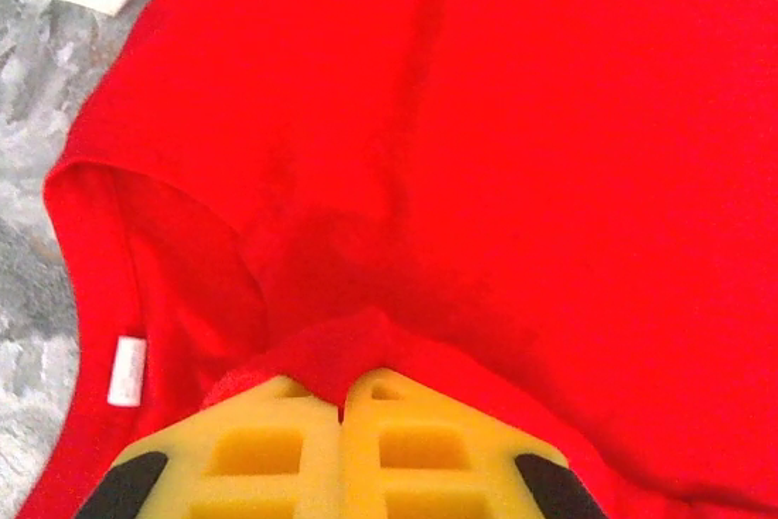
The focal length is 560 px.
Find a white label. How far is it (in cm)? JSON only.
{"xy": [125, 386], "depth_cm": 21.5}
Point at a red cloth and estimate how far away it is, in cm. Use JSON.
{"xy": [453, 89], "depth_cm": 23.2}
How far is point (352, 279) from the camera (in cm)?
22.1
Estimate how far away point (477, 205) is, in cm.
22.6
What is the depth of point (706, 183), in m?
0.227
